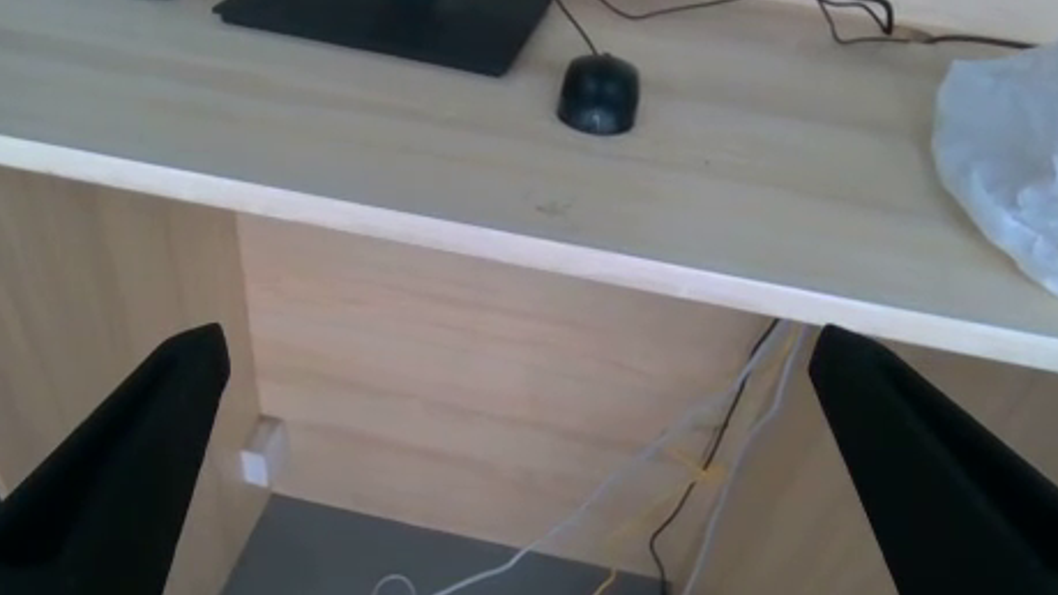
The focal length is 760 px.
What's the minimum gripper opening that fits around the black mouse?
Probably around 47 millimeters.
